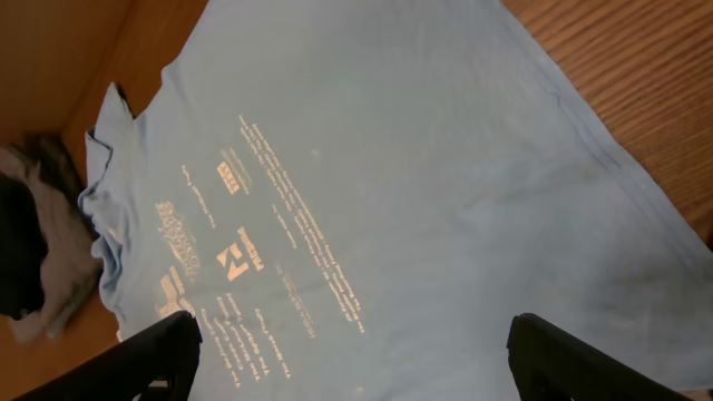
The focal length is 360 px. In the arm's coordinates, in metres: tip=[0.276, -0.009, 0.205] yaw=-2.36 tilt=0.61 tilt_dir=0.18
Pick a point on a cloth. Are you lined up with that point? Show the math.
Cloth: pixel (368, 191)
Going straight down, the gripper lands at: (491, 220)
Offset right in the picture ~ -0.110 m
Offset up in the picture ~ 0.019 m
Picture right, in the arm's axes = (cos(yaw), sin(yaw)) = (cos(-2.36), sin(-2.36)) = (-0.710, -0.704)
Picture up, in the arm's axes = (-sin(yaw), cos(yaw)) = (0.704, -0.710)
Move = offset right * picture right + offset up * picture up = -0.110 * (-0.710, -0.704) + 0.019 * (0.704, -0.710) = (0.091, 0.064) m
Goal = tip + move = (0.276, -0.009) + (0.091, 0.064) = (0.367, 0.055) m
Length of the move = sqrt(0.091**2 + 0.064**2) = 0.111 m
Lined up (within 0.02 m)? 0.111 >= 0.02, so no
